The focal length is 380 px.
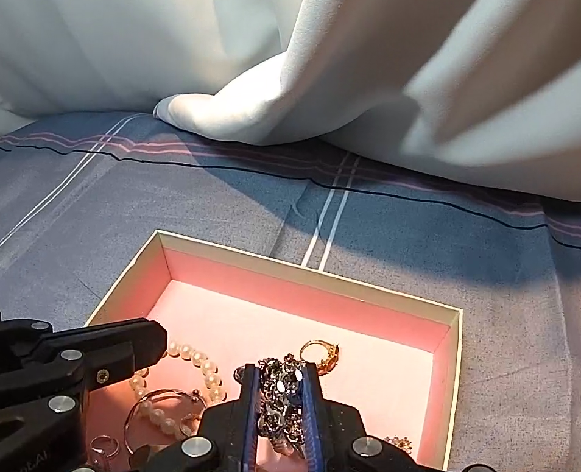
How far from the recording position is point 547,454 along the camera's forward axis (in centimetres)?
15.6

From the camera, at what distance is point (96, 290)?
0.257 m

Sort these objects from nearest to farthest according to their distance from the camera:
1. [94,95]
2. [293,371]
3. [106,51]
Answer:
[293,371], [106,51], [94,95]

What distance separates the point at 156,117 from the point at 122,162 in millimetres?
99

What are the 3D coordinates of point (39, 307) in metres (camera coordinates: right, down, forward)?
(-0.196, 0.051, 0.242)

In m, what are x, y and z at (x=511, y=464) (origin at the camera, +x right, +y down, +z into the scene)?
(0.129, 0.126, 0.158)

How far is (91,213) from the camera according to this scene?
33.2 cm

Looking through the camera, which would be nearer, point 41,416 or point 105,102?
point 41,416

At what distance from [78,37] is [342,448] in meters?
0.474

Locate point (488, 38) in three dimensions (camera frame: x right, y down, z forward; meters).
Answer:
(0.114, -0.118, 0.175)

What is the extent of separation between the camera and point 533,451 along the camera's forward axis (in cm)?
16.0

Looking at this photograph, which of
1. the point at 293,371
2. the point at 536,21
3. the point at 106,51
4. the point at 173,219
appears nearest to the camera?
the point at 293,371

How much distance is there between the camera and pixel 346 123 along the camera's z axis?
31.8 cm

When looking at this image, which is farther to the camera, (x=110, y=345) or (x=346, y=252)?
(x=346, y=252)

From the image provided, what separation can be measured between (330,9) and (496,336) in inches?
8.93

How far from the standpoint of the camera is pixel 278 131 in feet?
1.119

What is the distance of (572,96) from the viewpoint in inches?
7.71

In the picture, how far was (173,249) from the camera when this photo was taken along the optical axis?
243 mm

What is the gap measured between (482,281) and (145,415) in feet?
0.832

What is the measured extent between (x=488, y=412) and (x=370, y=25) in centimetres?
23.8

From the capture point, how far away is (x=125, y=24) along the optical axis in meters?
0.334

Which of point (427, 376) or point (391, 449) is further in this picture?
point (427, 376)

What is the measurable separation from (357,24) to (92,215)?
28.6cm
